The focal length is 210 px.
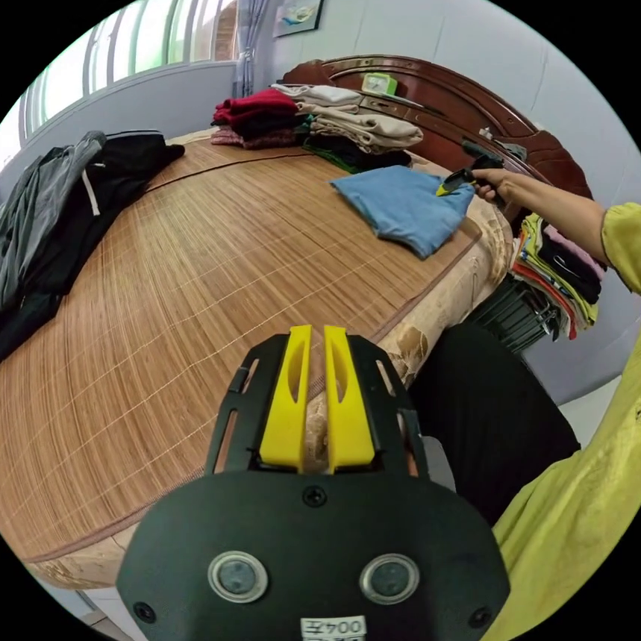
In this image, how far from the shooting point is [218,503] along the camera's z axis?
38mm

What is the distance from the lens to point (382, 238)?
19.19 inches

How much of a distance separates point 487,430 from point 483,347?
5.96 inches

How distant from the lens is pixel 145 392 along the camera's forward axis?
8.66 inches

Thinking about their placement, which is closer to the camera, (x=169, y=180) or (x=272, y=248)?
(x=272, y=248)

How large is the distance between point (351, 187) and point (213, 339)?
0.545m

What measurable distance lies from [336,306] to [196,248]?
31.5 centimetres

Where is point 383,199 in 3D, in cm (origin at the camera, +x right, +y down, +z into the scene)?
(17.9, -33.9, 52.6)

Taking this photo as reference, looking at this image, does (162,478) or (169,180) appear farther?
(169,180)

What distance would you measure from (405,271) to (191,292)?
0.422 meters

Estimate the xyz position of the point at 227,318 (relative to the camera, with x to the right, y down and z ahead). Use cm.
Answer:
(-14.4, -0.5, 30.7)

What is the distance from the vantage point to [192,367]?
0.254m

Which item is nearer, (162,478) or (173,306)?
(162,478)

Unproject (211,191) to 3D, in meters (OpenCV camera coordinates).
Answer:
(-0.327, -0.399, 0.525)

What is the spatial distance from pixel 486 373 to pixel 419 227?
38.1 centimetres

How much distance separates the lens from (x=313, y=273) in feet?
1.260

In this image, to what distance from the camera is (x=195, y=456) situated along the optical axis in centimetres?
19.3

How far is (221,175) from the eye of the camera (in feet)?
1.939

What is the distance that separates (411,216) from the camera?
50.1 centimetres

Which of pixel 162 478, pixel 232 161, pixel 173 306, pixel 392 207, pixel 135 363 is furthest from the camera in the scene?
pixel 232 161

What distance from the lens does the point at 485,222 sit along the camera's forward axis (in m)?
0.692

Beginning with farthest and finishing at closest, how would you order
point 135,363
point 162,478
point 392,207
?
point 392,207 > point 135,363 > point 162,478

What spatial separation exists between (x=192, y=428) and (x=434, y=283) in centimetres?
51.3
